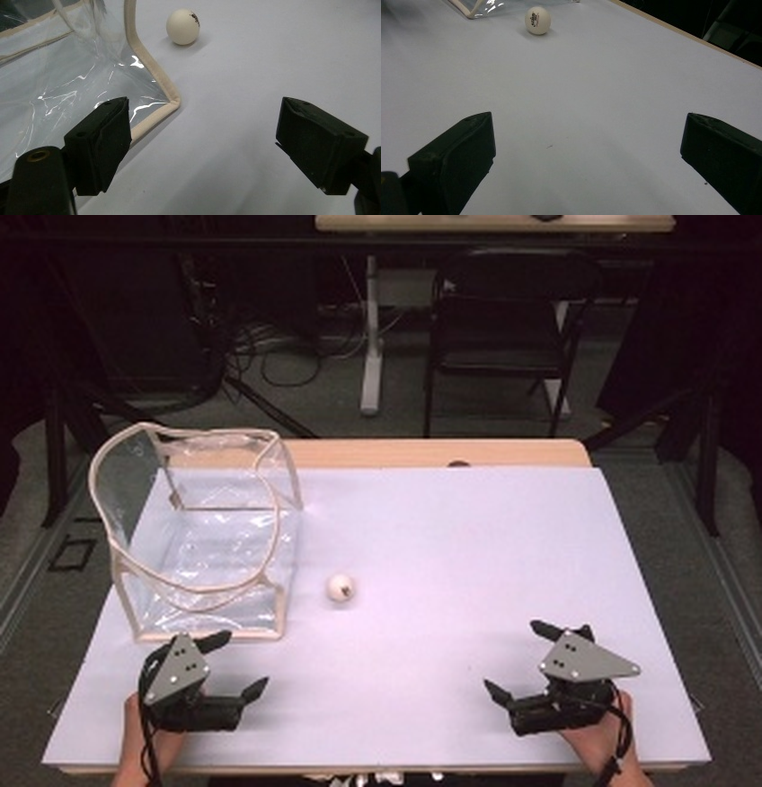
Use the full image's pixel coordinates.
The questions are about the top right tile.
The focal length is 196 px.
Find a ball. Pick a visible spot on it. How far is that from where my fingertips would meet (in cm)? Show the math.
Where the fingertips would meet: at (586, 118), depth ≈ 11.2 cm
Ball: at (538, 21), depth ≈ 28.5 cm
Forward = object depth - fingertip depth = 28.5 - 11.2 = 17.3 cm
Right of the fingertips ≈ -5.6 cm
Down from the fingertips ≈ -13.3 cm
Distance = sqrt(forward^2 + right^2 + down^2) = sqrt(17.3^2 + (-5.6)^2 + (-13.3)^2) = 22.5 cm
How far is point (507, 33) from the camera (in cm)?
29.7
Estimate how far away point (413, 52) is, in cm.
23.2
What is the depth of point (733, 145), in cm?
6.7
